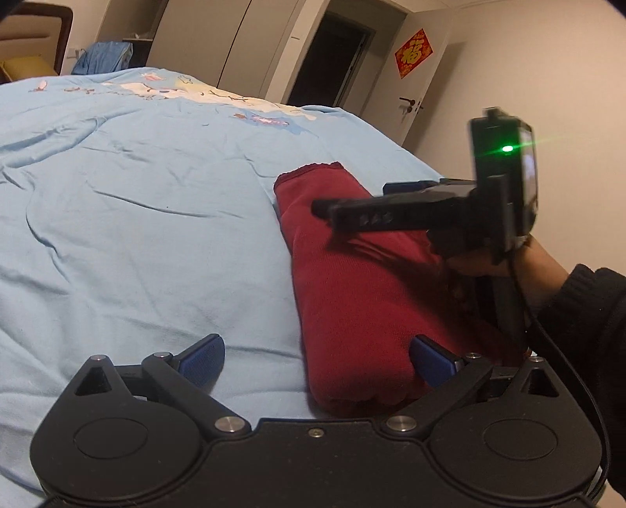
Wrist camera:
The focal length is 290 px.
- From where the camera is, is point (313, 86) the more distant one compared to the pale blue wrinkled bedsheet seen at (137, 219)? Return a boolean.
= True
